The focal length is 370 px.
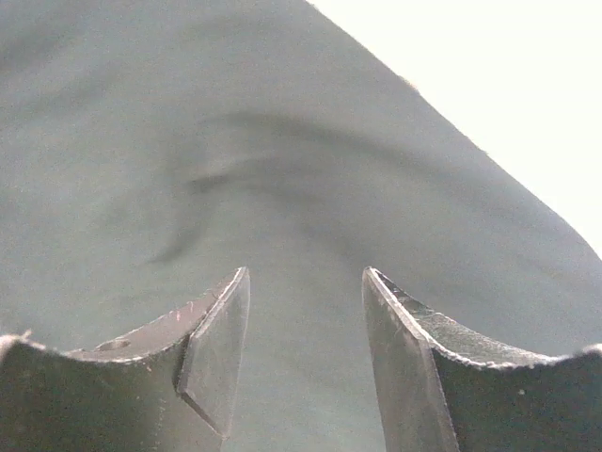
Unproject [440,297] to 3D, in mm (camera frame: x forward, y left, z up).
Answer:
(243, -87, -43)

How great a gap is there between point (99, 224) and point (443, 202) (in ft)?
0.747

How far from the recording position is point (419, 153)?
22.0cm

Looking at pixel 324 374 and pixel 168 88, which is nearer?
pixel 168 88

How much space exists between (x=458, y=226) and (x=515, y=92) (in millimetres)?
82

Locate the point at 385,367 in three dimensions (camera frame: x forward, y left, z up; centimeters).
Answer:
(11.0, -2.3, -4.0)

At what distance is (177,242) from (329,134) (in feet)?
0.406

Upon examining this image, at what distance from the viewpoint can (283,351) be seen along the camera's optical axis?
0.869 ft

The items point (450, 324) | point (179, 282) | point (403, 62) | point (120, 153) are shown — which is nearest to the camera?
point (450, 324)

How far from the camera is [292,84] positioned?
0.216 metres

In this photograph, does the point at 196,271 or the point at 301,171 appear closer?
the point at 301,171

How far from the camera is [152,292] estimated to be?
0.262 m

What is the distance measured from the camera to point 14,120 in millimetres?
237

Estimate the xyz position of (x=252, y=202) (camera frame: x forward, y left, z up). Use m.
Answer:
(0.238, 0.036, 0.019)

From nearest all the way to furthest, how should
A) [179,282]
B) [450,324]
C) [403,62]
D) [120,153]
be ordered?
[450,324] → [403,62] → [120,153] → [179,282]

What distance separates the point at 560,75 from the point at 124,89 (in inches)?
9.99

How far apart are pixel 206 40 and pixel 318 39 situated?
65 mm

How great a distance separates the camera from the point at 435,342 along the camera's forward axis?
7.6 centimetres

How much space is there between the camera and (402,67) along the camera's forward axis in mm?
208

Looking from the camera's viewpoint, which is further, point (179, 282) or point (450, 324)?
point (179, 282)

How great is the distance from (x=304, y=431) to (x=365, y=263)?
145mm

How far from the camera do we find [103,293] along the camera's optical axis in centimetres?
26.5

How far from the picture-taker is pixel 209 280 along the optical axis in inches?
10.04
